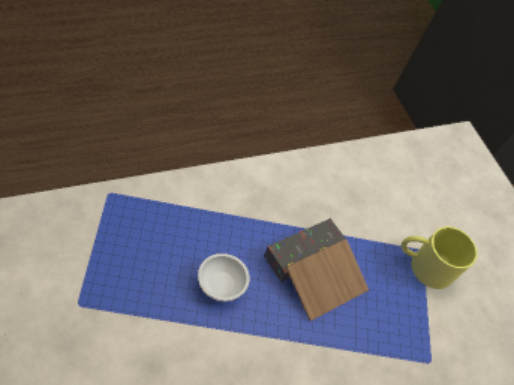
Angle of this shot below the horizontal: 53 degrees
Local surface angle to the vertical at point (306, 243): 90 degrees
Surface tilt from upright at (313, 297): 67 degrees
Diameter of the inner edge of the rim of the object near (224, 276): 7 centimetres
